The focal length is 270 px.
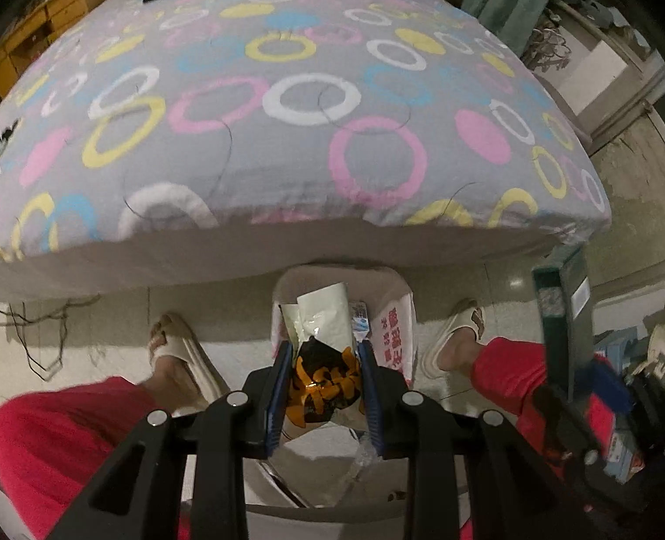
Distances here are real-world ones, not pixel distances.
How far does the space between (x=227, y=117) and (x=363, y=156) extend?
13.8cm

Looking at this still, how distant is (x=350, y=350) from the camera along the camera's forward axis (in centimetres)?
10.7

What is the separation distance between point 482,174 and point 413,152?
0.093m

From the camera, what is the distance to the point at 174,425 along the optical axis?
2.43 inches

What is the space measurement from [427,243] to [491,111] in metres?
0.261

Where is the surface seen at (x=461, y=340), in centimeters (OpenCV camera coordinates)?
(32.0, 17.0, 59.2)

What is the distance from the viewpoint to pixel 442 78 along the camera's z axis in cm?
32.6

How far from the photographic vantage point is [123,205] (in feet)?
0.595

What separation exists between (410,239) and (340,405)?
0.253 m

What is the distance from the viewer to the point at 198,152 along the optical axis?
0.203m

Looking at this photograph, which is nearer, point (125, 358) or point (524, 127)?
point (524, 127)

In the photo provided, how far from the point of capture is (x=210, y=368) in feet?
1.809

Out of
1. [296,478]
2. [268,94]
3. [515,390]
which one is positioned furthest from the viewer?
[296,478]

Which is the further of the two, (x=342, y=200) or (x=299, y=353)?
(x=342, y=200)

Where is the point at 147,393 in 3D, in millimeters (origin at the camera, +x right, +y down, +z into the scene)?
(-296, 194, 320)

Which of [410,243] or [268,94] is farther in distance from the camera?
[410,243]

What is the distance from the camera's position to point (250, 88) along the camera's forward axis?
0.780 ft

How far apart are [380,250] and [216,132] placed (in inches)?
9.91

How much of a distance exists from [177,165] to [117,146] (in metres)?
0.094

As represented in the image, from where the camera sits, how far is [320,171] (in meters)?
0.222

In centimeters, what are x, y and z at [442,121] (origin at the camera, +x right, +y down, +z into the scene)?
(13.6, -18.4, 27.6)

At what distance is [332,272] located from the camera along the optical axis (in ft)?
1.438

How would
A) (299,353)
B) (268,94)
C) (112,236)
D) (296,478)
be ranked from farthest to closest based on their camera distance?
(296,478)
(268,94)
(112,236)
(299,353)
